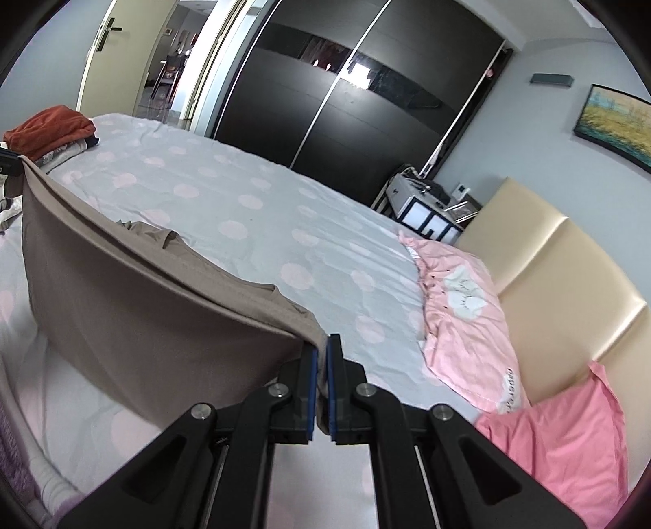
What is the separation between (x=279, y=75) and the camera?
1398mm

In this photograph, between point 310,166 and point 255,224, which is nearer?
point 255,224

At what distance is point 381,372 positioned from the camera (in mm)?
429

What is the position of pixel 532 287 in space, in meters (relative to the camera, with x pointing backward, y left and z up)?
(-0.648, -0.743, -0.048)

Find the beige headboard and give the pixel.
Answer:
(570, 261)

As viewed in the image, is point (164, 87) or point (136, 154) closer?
point (136, 154)

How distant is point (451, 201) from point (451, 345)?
122.0cm

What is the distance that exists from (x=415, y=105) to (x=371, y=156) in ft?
1.823

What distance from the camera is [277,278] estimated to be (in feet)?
1.588

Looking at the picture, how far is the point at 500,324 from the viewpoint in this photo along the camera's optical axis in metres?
0.665

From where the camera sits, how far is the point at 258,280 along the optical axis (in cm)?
45.7

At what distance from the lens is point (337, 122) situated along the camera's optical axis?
5.255ft

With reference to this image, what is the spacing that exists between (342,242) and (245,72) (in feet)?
5.582

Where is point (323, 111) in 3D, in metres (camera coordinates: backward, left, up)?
(-1.556, -0.009, 1.193)

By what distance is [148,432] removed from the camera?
195 millimetres

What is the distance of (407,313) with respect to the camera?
60.1 centimetres

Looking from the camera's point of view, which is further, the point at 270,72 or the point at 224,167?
the point at 270,72

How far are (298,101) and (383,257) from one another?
148.8cm
